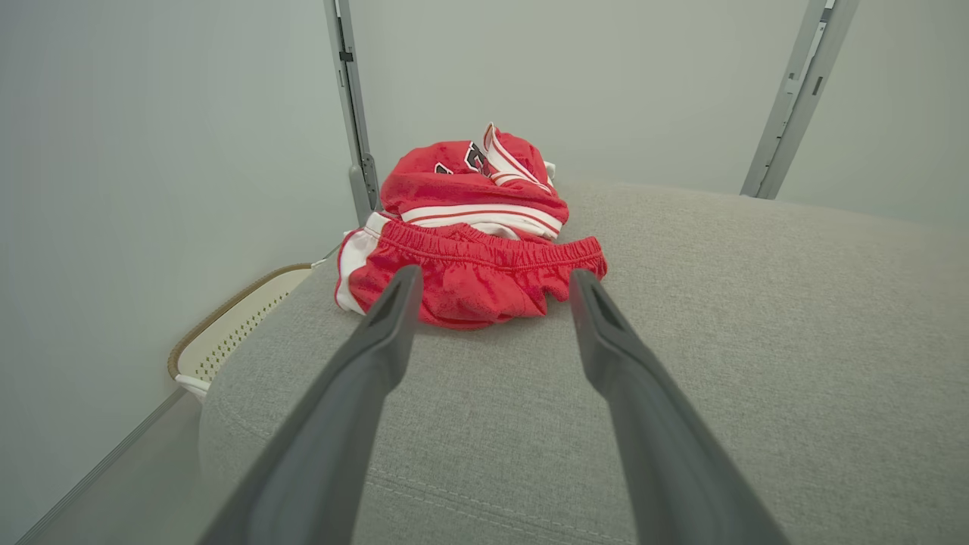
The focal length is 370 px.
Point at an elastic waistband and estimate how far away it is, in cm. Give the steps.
Pixel: (482, 248)
Edges: (379, 235), (602, 258)
Size in the image = sqrt((602 - 379)**2 + (258 - 235)**2) = 224 px
Actual size ~ 17.7 cm
Distance = focal length * actual size / size in the image = 370 * 17.7 / 224 = 29.2 cm
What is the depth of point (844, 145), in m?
0.731
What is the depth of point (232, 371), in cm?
28.0
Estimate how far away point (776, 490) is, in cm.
20.0
